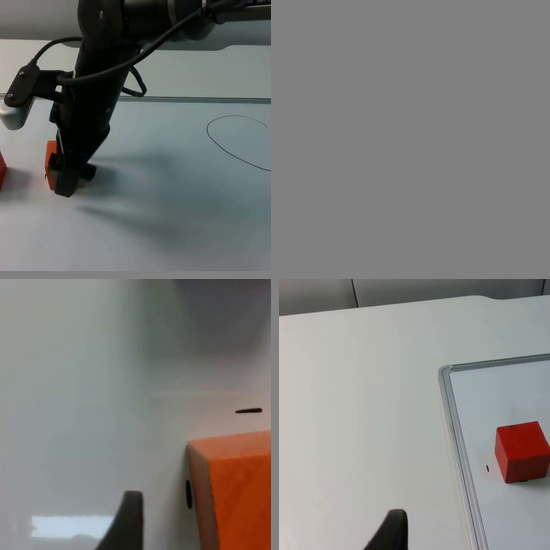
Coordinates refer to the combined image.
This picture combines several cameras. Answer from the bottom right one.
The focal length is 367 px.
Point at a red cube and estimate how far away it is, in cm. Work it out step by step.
Location: (522, 452)
Opposite edges: (518, 424), (527, 480)
Apparent size = sqrt((527 - 518)**2 + (480 - 424)**2) = 57 px
True size ~ 6.9 cm
Depth = focal length * true size / apparent size = 367 * 6.9 / 57 = 44.4 cm
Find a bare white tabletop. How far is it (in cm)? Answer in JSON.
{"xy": [339, 429], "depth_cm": 52.6}
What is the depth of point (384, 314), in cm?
72.5
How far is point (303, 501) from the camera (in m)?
0.45
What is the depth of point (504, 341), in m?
0.65
